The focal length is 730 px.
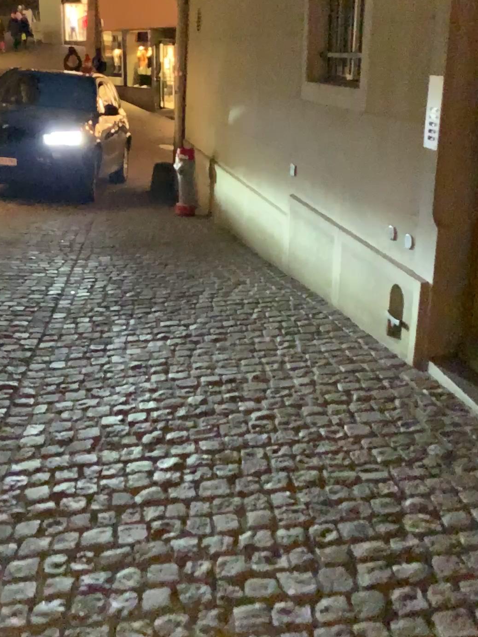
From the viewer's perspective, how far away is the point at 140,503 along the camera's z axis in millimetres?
2434

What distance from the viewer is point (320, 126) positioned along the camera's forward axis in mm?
4627

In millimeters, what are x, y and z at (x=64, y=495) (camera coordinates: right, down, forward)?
(-599, 610, 2494)

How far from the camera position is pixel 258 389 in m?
3.29

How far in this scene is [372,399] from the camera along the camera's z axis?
3131 mm

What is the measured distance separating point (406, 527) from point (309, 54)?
3.54 m

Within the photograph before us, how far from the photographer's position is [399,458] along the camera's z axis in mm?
2641

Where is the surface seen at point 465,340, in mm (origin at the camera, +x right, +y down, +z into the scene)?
(1028, 100, 3378)

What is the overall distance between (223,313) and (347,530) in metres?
2.33

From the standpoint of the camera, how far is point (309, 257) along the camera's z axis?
4880mm

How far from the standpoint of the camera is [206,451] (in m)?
2.75

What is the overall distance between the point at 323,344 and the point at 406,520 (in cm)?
162

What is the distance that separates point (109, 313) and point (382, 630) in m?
2.99

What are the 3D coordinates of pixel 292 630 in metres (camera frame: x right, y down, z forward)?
(0.13, 0.77, 1.84)

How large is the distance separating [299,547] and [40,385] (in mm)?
1726

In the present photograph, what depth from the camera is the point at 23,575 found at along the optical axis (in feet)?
6.89

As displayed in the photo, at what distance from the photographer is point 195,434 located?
290cm

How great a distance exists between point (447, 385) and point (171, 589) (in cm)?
168
